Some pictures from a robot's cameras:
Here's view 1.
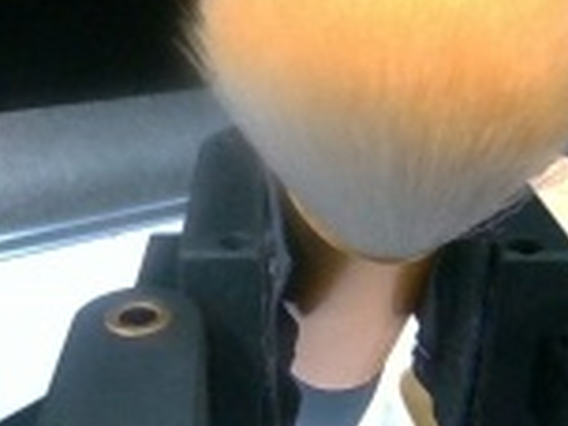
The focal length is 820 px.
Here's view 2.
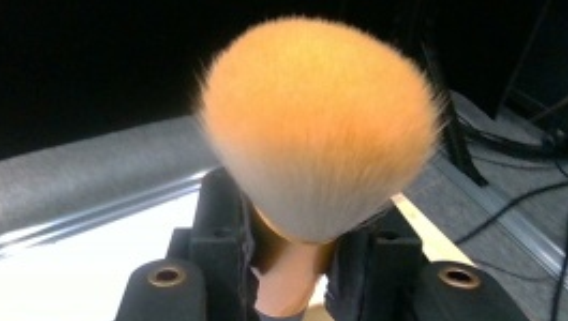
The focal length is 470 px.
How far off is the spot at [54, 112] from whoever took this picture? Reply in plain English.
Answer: The estimated depth of the spot at [54, 112] from the camera is 114.6 cm.
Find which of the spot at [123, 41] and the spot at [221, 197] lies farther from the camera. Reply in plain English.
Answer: Depth comparison of the spot at [123, 41] and the spot at [221, 197]: the farther is the spot at [123, 41].
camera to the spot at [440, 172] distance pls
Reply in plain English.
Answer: By my estimate, the spot at [440, 172] is 141.8 cm from the camera.
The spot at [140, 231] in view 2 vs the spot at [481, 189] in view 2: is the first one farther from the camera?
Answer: Nope.
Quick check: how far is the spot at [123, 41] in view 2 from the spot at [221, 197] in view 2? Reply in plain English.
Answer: A straight line from the spot at [123, 41] in view 2 to the spot at [221, 197] in view 2 would be 111.2 cm long.
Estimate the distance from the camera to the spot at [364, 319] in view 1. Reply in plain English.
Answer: The range from the camera to the spot at [364, 319] in view 1 is 9.6 cm.
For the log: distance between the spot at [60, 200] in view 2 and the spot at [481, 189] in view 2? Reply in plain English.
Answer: Between the spot at [60, 200] in view 2 and the spot at [481, 189] in view 2, the distance is 119.9 cm.
